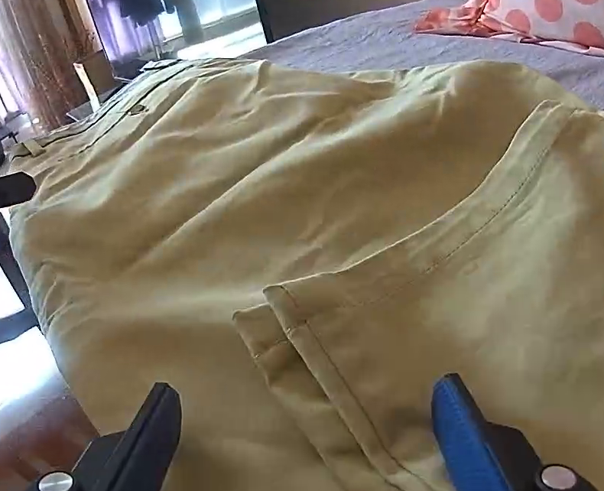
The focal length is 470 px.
By my estimate, the hemmed leg cuffs seen at [286, 313] are 0.137 metres from the camera.
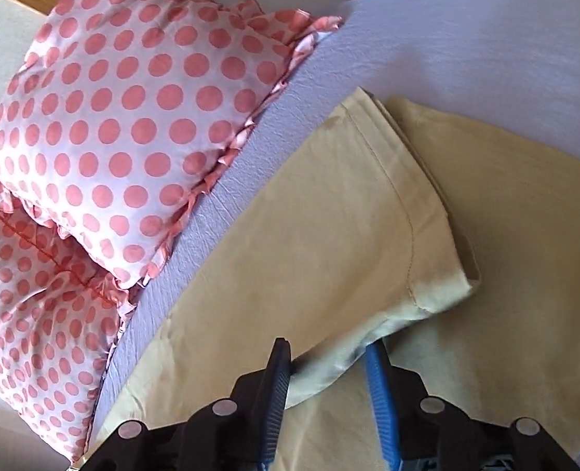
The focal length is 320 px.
By my estimate, the lilac sheet seen at [537, 57] is 0.121 metres from the camera.
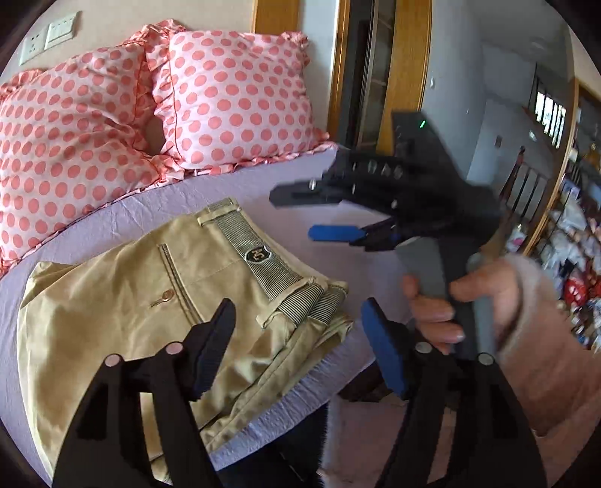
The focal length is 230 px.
By my estimate, the spot at [372, 266] is 0.249 metres from the camera.
